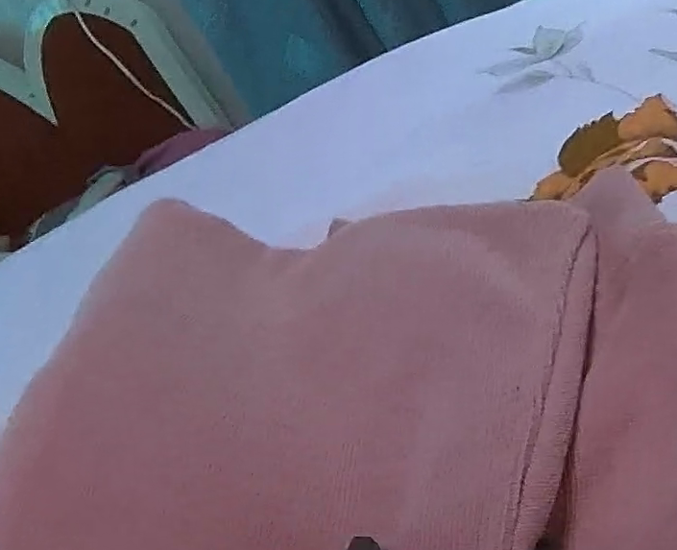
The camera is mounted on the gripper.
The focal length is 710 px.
Depth of the surface at (x=643, y=110) from the viewer?
Answer: Roughly 27.6 cm from the viewpoint.
I want to know how far the surface at (x=122, y=124) is from the camera.
Answer: Approximately 162.9 cm.
Can you tell me whether the surface at (x=558, y=194) or the surface at (x=210, y=20) is closer to the camera?
Answer: I'd say the surface at (x=558, y=194).
If you measured from the camera, how much farther would the surface at (x=447, y=107) be than the surface at (x=634, y=535)?
Answer: Approximately 24.2 cm.
What's the z-distance of the surface at (x=499, y=548) from the camera?
Answer: 12.4 cm or so.
Give an estimate of the distance between the surface at (x=447, y=107) and the surface at (x=634, y=535).
Answer: Best guess: 27.8 cm.
